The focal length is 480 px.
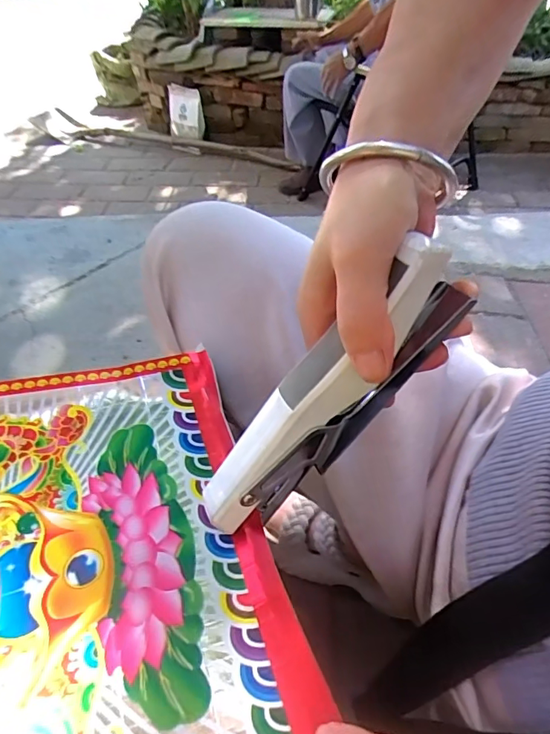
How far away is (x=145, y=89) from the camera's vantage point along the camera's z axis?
2277mm

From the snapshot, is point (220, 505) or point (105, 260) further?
point (105, 260)

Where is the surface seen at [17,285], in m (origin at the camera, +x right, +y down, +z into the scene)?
(-0.441, -0.141, 0.829)

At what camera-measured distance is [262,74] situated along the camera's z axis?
2030 millimetres

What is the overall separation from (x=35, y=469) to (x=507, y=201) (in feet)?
6.89

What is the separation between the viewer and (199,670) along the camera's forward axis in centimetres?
21.5

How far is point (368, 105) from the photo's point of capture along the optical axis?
0.750 ft

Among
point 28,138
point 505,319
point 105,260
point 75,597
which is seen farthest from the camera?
point 28,138

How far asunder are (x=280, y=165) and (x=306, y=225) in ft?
3.21

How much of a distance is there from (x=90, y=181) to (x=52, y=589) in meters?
2.23

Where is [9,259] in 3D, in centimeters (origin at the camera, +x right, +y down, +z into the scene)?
(-48.4, -19.7, 88.2)

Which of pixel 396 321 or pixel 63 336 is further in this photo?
pixel 63 336

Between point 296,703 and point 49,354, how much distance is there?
65.0cm

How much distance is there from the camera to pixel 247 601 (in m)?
0.23

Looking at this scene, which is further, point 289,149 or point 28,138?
point 28,138

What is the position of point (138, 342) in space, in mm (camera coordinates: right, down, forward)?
(-208, -37, 735)

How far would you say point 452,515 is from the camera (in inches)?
12.09

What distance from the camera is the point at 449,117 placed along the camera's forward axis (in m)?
0.24

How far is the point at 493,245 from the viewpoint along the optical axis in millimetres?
1231

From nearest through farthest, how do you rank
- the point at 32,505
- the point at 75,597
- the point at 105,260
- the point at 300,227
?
the point at 75,597 → the point at 32,505 → the point at 105,260 → the point at 300,227

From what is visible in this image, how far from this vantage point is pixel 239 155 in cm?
219.6

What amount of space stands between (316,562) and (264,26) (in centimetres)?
213.5

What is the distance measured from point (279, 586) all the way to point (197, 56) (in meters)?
2.30
